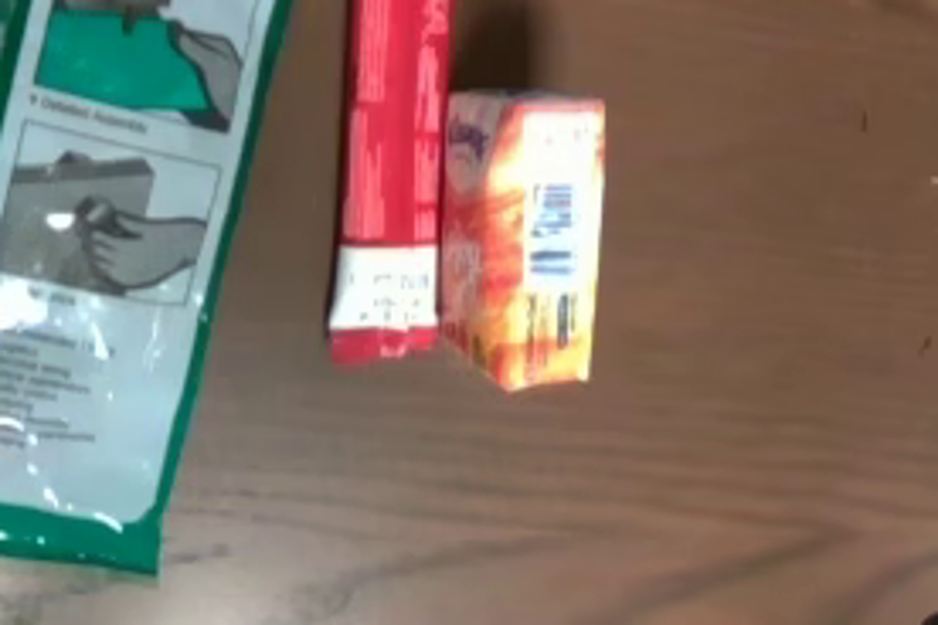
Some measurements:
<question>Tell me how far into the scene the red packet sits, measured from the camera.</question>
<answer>303 millimetres</answer>
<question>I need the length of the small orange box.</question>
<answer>75 millimetres</answer>
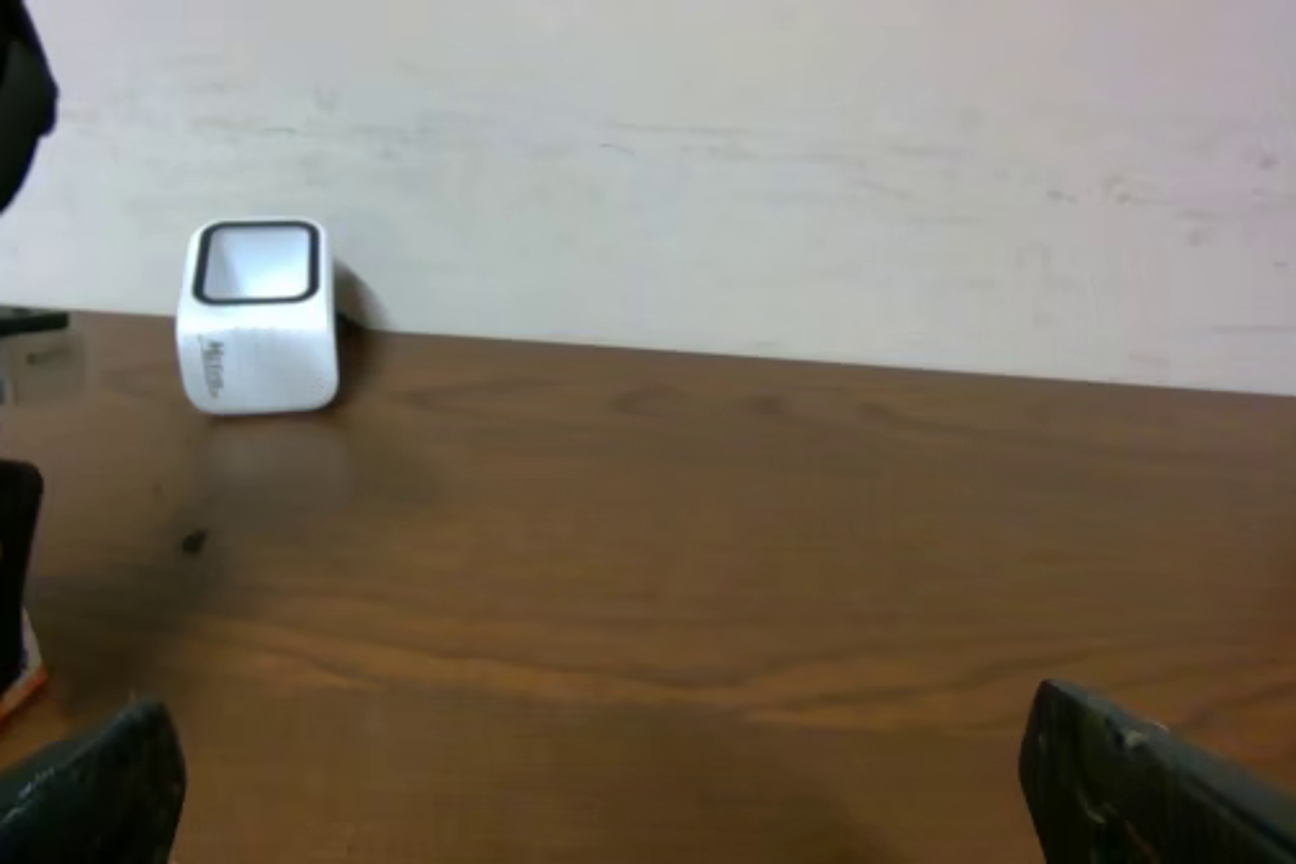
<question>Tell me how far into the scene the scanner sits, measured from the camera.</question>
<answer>476 millimetres</answer>
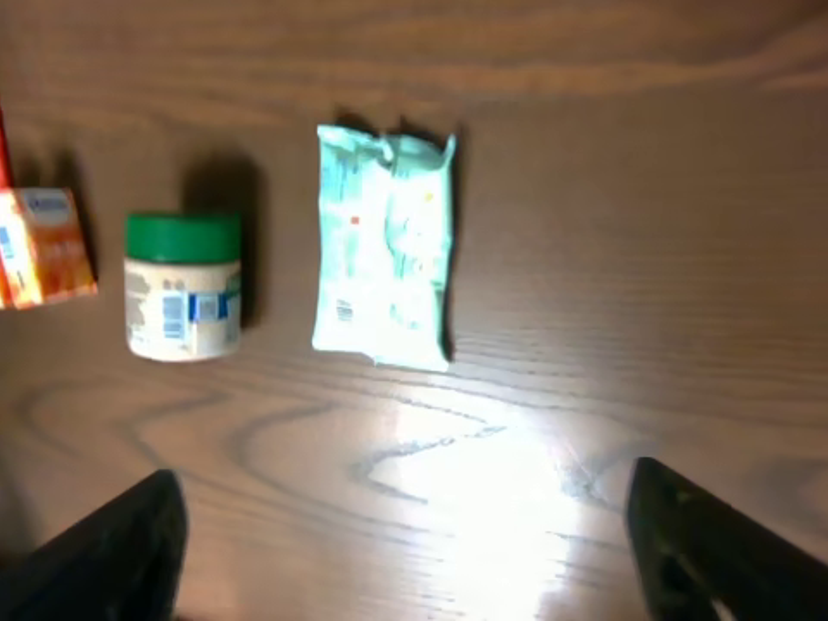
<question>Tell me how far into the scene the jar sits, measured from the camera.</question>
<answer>311 millimetres</answer>
